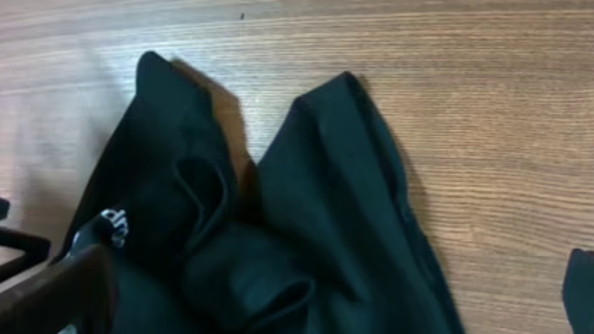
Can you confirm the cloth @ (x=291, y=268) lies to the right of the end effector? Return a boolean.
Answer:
False
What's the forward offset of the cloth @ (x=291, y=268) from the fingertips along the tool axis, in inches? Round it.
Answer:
6 in more.
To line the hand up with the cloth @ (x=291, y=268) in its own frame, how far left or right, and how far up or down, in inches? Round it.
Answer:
Go 2 in to the left and 6 in down.
